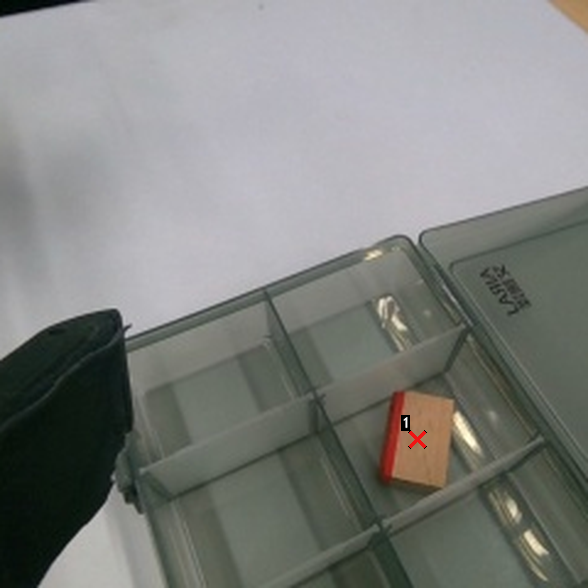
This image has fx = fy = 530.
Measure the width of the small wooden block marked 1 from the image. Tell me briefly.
The width across the small wooden block marked 1 works out to 2.4 cm.
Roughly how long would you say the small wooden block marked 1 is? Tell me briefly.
Judging from the image, the small wooden block marked 1 is about 3.7 cm long.
